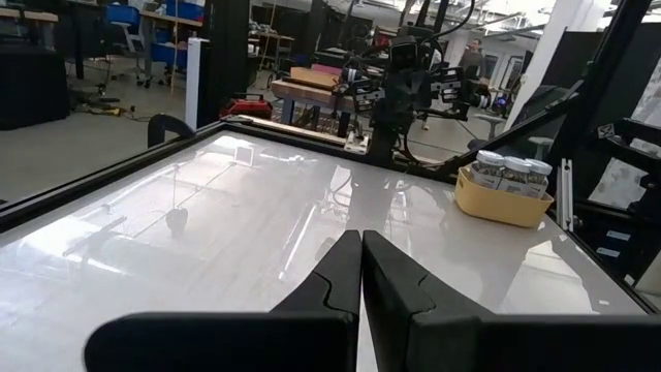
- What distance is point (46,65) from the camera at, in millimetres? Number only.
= 2898
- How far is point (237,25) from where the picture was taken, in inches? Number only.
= 116.0
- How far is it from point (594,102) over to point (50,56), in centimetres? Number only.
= 388.2
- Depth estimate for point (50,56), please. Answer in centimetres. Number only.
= 290.8
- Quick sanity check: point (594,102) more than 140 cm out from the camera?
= No.
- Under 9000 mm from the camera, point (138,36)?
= Yes.
